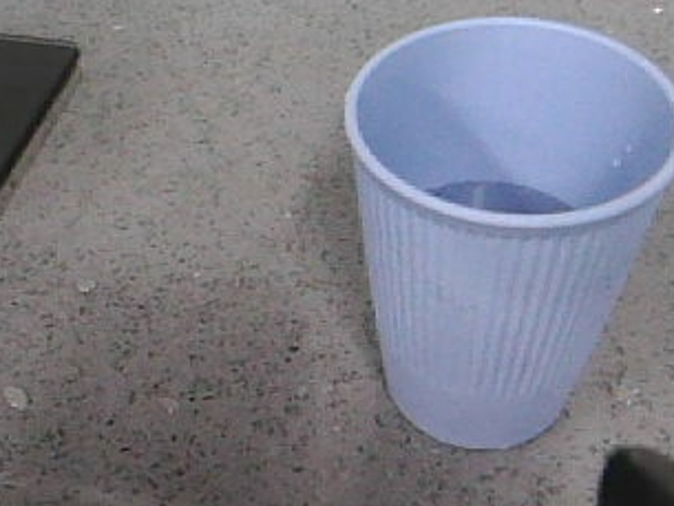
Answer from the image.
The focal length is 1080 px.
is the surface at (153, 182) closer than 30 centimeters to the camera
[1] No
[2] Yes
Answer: 1
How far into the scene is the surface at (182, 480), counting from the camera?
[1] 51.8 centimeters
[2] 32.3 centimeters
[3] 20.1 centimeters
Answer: 2
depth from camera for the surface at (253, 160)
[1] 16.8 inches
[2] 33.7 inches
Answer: 1
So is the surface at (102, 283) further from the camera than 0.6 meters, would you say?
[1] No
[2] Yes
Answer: 1
